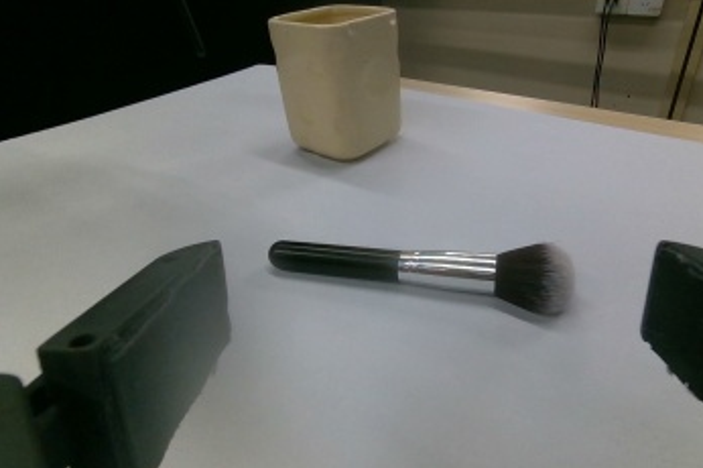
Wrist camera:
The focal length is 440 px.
Prompt: To bring the silver ferrule to the middle of the view, should the viewport pan right or left?
(1) left (2) right
Response: (2)

Prompt: If the robot visits the silver ferrule first and then the cup, which way does it travel between them, right or left?
(1) left (2) right
Response: (1)

Prompt: If y increases upward from the bottom of the image, is the y of the handle minus the y of the cup positive or negative?
(1) negative (2) positive
Response: (1)

